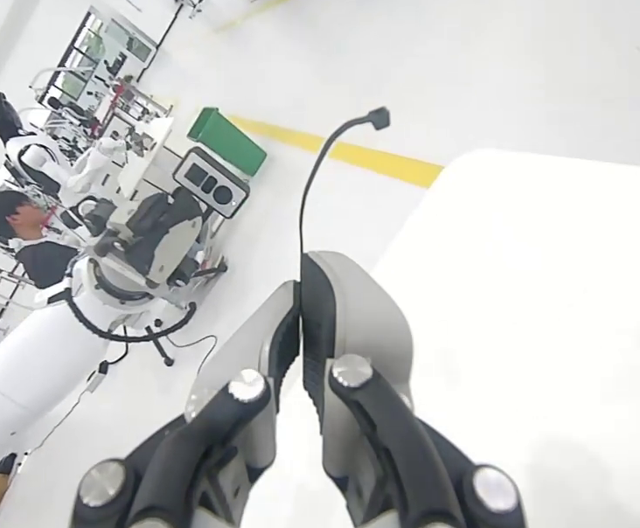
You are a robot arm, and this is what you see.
Depth-wise, how much farther is the spot at pixel (226, 44) than the spot at pixel (528, 273) in m?
It's 4.690 metres farther away.
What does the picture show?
A robot gripper holds a thin black cable with a small connector beside a white surface, with a person, machinery and a green bin in the background.
Give me the range from the camera to the point at pixel (622, 299). Answer in m.
Roughly 0.329 metres.
between the spot at pixel (317, 467) and the spot at pixel (622, 194) which is further from camera
The farther one is the spot at pixel (317, 467).
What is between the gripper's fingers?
A thin black cable
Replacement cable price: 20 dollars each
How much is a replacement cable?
20 dollars
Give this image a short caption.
A two-fingered gripper at work in a bright white lab.
